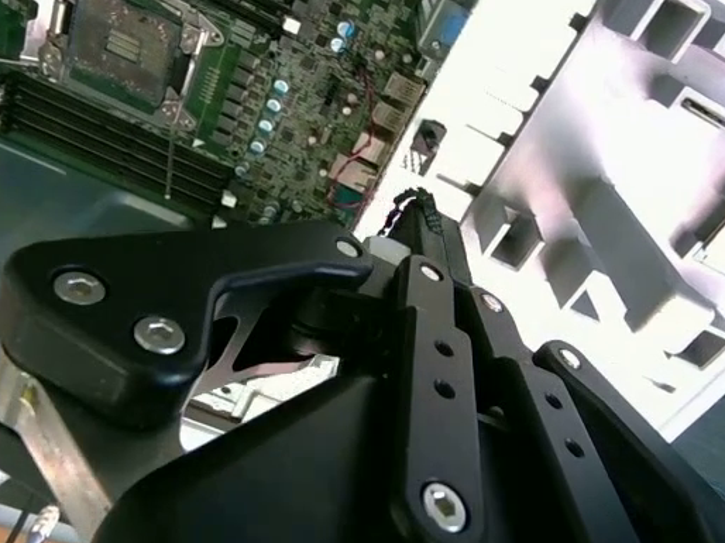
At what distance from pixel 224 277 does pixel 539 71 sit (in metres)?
0.302

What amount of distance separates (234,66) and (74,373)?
290 millimetres

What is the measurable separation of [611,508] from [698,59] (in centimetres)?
33.3

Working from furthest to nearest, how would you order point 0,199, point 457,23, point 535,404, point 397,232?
point 0,199
point 457,23
point 397,232
point 535,404

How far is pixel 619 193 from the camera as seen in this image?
0.351 m

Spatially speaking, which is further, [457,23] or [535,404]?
[457,23]

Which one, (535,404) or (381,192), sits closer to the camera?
(535,404)

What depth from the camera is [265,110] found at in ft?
1.118

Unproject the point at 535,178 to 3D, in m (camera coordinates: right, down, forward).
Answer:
(0.115, -0.062, 0.367)

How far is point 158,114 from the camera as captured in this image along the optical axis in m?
0.345

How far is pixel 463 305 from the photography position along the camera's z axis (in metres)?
0.128

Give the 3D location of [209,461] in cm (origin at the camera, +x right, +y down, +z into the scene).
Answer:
(-1.8, 2.3, 6.6)

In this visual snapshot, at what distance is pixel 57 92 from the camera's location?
1.121 feet

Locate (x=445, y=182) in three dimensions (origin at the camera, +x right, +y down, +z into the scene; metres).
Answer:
(0.056, -0.061, 0.380)

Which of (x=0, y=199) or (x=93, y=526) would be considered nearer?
(x=93, y=526)

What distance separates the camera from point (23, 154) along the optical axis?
1.181 ft

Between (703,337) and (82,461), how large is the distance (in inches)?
17.32

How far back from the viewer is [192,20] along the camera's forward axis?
31.6 cm

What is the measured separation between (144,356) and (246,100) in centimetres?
29.1

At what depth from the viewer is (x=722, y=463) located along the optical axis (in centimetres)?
166.7

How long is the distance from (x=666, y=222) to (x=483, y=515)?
1.219ft

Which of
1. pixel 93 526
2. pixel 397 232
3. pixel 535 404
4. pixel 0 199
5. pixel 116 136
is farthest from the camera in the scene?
pixel 116 136

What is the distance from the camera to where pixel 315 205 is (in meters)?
0.373
